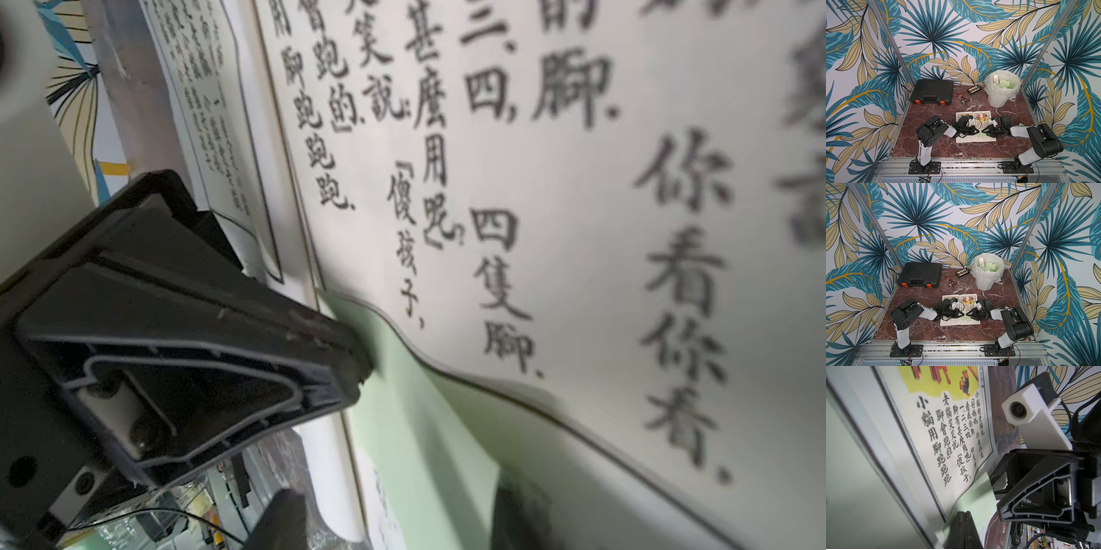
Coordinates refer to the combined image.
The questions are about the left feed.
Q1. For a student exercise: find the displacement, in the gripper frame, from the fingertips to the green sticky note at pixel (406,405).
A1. 0.00 m right, then 0.01 m up, then 0.02 m forward

